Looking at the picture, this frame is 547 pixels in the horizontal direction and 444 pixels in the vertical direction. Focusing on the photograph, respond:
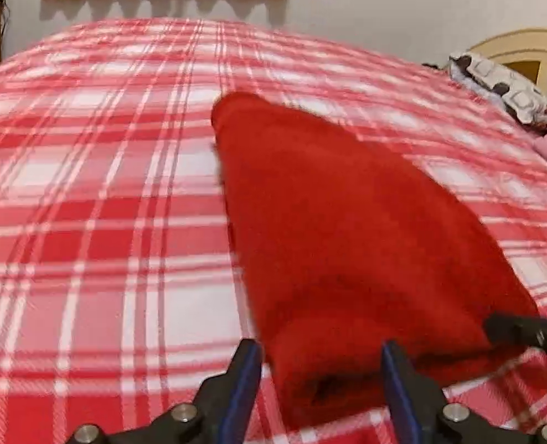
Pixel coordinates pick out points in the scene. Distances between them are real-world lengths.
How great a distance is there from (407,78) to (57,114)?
31.73 inches

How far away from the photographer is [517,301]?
18.7 centimetres

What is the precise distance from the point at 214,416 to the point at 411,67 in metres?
1.16

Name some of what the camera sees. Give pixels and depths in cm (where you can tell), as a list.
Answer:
- red fleecy garment (350, 239)
- plaid bed (51, 228): 19.5 cm

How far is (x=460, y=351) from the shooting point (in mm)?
159

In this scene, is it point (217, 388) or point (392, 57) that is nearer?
point (217, 388)

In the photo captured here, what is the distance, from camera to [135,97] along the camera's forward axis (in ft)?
1.23

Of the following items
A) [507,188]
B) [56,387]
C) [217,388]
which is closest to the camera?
[217,388]

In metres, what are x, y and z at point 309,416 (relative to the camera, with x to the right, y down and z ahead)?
(0.015, 0.088, 0.137)

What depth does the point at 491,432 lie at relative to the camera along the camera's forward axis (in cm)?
5.6

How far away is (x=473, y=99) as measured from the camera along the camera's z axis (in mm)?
839

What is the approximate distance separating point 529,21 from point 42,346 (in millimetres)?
1902

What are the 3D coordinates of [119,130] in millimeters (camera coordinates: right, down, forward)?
(-152, -92, 306)

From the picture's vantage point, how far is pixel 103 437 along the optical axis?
6.6cm

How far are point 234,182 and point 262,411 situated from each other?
0.462 ft

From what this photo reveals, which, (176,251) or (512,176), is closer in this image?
(176,251)

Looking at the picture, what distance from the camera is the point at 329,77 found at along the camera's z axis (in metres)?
0.61

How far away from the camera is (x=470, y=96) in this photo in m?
0.85
